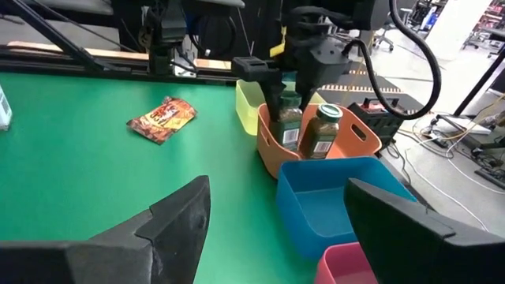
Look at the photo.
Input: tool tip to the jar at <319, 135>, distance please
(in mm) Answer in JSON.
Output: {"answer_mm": 346}
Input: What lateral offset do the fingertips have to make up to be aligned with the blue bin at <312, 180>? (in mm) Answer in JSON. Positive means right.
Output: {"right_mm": 81}
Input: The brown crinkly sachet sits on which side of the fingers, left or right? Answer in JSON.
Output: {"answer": "left"}
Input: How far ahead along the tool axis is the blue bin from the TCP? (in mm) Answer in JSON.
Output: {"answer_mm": 271}
